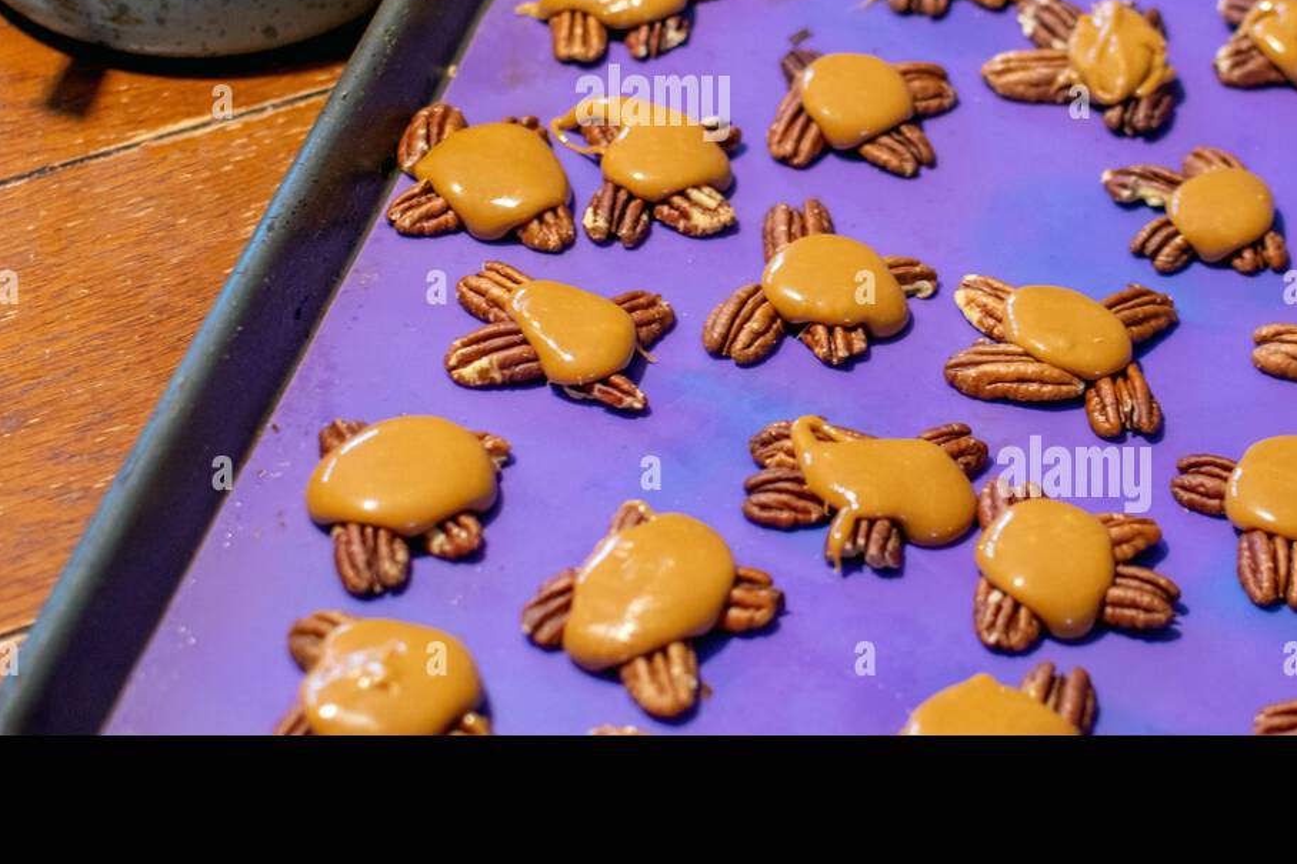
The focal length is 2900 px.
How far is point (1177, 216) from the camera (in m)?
0.69
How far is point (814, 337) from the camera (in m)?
0.66
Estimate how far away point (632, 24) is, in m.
0.72
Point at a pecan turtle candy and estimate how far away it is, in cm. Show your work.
Position in the image: (652, 604)
Edges: (524, 633), (770, 579)
Size in pixels = √((770 − 524)² + (633 − 579)²) = 252 px
Actual size ≈ 5.2 cm
Distance from the camera = focal length × actual size ÷ size in pixels = 2900 × 5.2 ÷ 252 = 59.8 cm
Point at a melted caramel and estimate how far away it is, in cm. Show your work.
Position in the image: (403, 477)
Edges: (306, 490), (492, 466)
Size in pixels = √((492 − 306)² + (490 − 466)²) = 188 px
Actual size ≈ 3.9 cm
Distance from the camera = focal length × actual size ÷ size in pixels = 2900 × 3.9 ÷ 188 = 60.2 cm
